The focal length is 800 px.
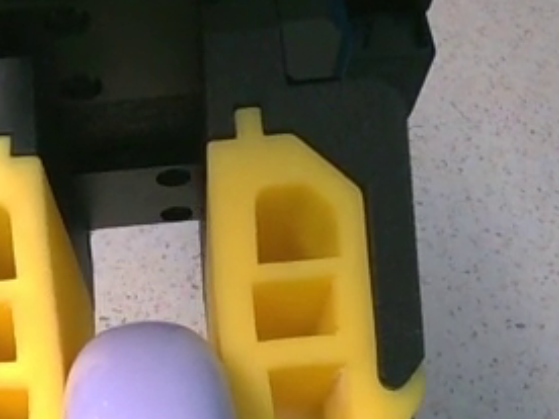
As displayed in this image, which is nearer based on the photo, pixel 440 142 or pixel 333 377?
pixel 333 377

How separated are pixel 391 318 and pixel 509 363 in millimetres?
362

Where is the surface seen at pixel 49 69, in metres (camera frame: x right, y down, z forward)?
(-0.034, -0.021, 0.117)

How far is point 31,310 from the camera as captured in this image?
0.096 metres

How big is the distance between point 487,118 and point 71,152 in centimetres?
46.8

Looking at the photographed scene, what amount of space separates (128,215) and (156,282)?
0.279m

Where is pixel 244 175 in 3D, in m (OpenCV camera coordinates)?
(-0.005, -0.004, 0.101)

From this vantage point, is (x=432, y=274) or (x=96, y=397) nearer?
(x=96, y=397)

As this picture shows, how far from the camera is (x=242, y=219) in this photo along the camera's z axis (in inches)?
3.93

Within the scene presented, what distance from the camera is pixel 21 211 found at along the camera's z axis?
0.318ft

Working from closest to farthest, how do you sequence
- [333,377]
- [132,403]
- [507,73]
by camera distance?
[132,403] < [333,377] < [507,73]

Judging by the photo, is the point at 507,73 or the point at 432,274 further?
the point at 507,73

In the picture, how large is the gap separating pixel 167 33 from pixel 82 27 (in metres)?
0.012

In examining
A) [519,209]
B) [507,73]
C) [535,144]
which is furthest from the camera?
[507,73]

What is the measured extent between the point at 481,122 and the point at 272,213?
0.482 metres

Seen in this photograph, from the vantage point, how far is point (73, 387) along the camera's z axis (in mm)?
86

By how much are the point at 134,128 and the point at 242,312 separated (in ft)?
0.164

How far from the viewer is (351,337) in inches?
3.94

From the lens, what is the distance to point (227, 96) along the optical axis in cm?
10.3

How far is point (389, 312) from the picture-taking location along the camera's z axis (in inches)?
3.96

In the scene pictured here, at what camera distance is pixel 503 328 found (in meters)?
0.454

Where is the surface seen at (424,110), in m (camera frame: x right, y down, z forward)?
(0.096, -0.066, 0.563)

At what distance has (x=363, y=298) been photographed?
10.1 cm
